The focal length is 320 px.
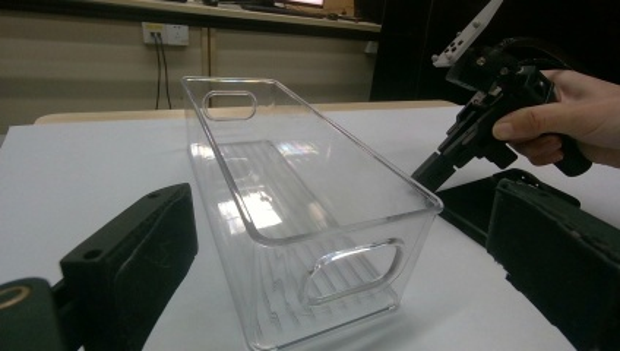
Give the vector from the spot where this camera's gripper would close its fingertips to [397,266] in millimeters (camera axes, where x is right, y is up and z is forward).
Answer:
(36, -40, 52)

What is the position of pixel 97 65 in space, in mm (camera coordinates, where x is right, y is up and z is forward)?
(-828, 428, 1222)

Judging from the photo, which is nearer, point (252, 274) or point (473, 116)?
point (252, 274)

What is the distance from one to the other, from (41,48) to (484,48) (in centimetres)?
143.9

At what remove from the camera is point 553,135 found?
0.270m

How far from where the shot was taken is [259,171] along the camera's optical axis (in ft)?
1.039

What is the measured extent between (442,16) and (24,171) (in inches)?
60.48

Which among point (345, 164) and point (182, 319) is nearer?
point (182, 319)

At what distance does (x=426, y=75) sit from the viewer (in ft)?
4.981

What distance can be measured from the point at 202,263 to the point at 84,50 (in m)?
1.350

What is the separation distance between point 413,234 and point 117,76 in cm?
145.9

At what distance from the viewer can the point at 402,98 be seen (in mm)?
1612

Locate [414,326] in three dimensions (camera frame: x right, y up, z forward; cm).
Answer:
(6.0, -8.7, 18.2)

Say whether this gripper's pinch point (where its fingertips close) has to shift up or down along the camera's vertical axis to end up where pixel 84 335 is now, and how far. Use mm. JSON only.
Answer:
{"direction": "down", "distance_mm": 23}

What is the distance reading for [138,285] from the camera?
6.6 cm

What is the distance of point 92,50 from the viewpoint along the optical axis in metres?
1.194

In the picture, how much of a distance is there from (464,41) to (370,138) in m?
0.194

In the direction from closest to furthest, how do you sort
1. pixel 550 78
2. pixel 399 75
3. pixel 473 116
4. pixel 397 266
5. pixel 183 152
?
1. pixel 397 266
2. pixel 550 78
3. pixel 473 116
4. pixel 183 152
5. pixel 399 75

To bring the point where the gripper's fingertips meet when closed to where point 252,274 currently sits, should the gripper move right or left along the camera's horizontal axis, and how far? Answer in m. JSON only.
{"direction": "left", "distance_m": 0.033}

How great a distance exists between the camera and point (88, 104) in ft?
4.162

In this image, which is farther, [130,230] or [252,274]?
[252,274]

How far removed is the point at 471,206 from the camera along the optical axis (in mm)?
291

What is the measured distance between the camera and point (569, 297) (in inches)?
2.63

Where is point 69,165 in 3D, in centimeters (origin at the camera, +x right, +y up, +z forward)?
(-22.0, 0.9, 28.7)

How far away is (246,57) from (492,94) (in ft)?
4.712

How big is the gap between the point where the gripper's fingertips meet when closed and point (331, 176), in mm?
143

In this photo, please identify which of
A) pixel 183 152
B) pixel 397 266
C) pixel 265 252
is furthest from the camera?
pixel 183 152
